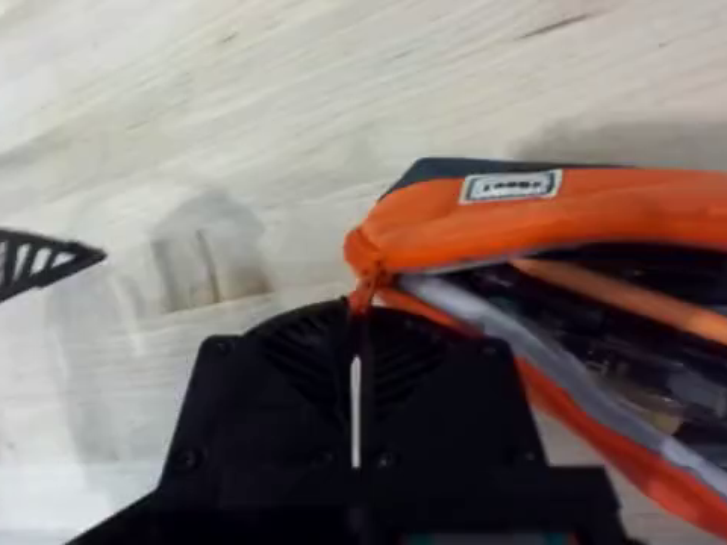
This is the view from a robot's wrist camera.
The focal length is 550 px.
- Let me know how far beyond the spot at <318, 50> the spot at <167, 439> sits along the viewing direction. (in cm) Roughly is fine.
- The spot at <167, 439> is more remote from the camera than the spot at <318, 50> by 6 cm.
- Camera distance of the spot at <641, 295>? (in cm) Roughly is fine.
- The distance from the camera to the spot at <641, 295> is 22 cm.
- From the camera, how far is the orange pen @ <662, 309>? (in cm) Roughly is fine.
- The z-distance from the camera to the orange pen @ <662, 309> is 22 cm.
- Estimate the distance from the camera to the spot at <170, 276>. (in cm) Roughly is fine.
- The distance from the camera to the spot at <170, 276> is 34 cm.
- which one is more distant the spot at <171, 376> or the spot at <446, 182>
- When the spot at <171, 376> and the spot at <446, 182> are compared by camera distance, the farther is the spot at <171, 376>.
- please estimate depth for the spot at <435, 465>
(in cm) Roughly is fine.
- Looking through the camera, the spot at <435, 465> is about 11 cm away.
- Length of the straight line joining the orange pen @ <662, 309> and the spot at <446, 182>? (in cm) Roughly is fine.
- The estimated distance from the spot at <446, 182> to the orange pen @ <662, 309> is 10 cm.
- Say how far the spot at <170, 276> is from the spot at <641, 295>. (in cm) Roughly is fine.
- The Euclidean distance from the spot at <170, 276> to the spot at <641, 295> measures 26 cm.
